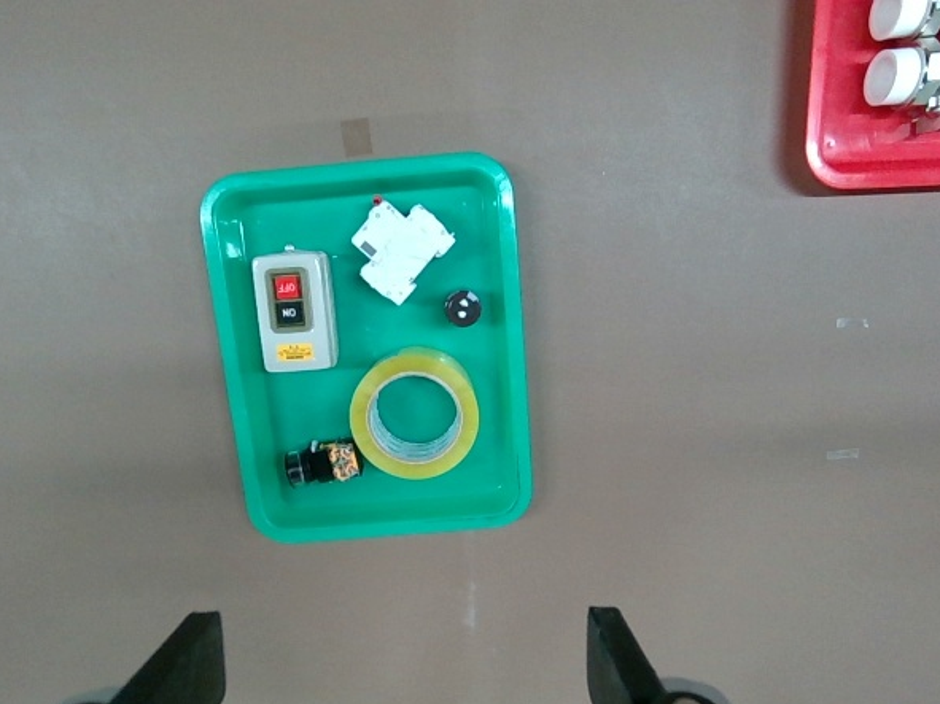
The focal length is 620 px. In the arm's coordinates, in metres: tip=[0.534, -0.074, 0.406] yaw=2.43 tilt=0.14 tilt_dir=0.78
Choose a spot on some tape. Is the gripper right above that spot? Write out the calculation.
Tape: pixel (404, 460)
Spot straight below the gripper: (439, 364)
Gap right in the image ≈ -0.033 m
Gap up in the image ≈ -0.086 m
Image right, in the arm's axes = (cos(yaw), sin(yaw)) = (cos(2.43), sin(2.43)) = (-0.757, 0.653)
Image up, in the arm's axes = (-sin(yaw), cos(yaw)) = (-0.653, -0.757)
Move = gap right * image right + gap up * image up = -0.033 * (-0.757, 0.653) + (-0.086) * (-0.653, -0.757) = (0.081, 0.044) m
Goal = tip + move = (0.534, -0.074) + (0.081, 0.044) = (0.615, -0.030) m
Length of the move = sqrt(0.081^2 + 0.044^2) = 0.092 m
Lined up (within 0.02 m)? 0.092 >= 0.02, so no
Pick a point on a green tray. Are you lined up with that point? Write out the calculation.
Green tray: pixel (309, 207)
Spot straight below the gripper: (439, 364)
Gap right in the image ≈ -0.112 m
Gap up in the image ≈ 0.132 m
Image right, in the arm's axes = (cos(yaw), sin(yaw)) = (cos(2.43), sin(2.43)) = (-0.757, 0.653)
Image up, in the arm's axes = (-sin(yaw), cos(yaw)) = (-0.653, -0.757)
Move = gap right * image right + gap up * image up = -0.112 * (-0.757, 0.653) + 0.132 * (-0.653, -0.757) = (-0.001, -0.173) m
Goal = tip + move = (0.534, -0.074) + (-0.001, -0.173) = (0.533, -0.247) m
Length of the move = sqrt((-0.001)^2 + (-0.173)^2) = 0.173 m
Lined up (within 0.02 m)? 0.173 >= 0.02, so no
